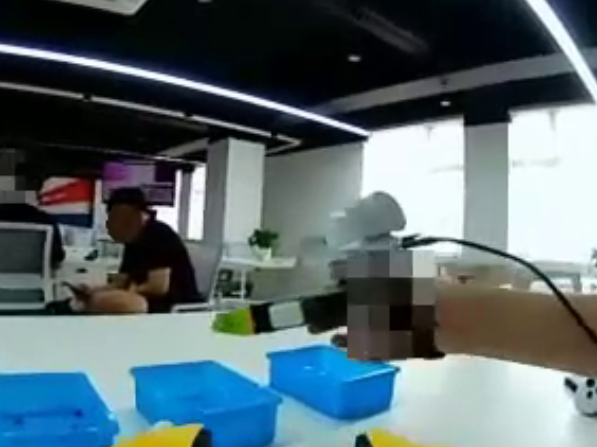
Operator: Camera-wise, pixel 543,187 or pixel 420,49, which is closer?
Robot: pixel 420,49
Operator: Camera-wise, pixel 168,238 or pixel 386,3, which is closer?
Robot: pixel 168,238
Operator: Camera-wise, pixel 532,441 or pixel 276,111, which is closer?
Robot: pixel 532,441
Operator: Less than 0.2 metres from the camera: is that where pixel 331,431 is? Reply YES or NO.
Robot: NO
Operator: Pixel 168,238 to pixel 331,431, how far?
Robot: 2.03 metres
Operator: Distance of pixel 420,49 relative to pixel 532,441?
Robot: 3.86 metres
